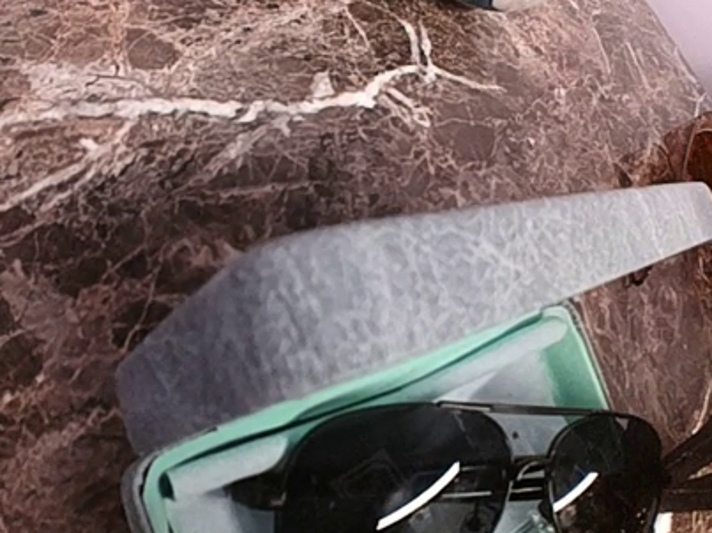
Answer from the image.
- lens-to-point (x=409, y=300) distance: 67mm
- point (x=68, y=161)/point (x=695, y=297) closer to camera: point (x=68, y=161)
- nearer to lens (point (x=500, y=66) / point (x=209, y=75)): point (x=209, y=75)
- point (x=435, y=318) z distance from camera: 68mm
- point (x=435, y=318) ↔ point (x=500, y=66) distance: 234mm
- point (x=292, y=415) z distance from camera: 130mm
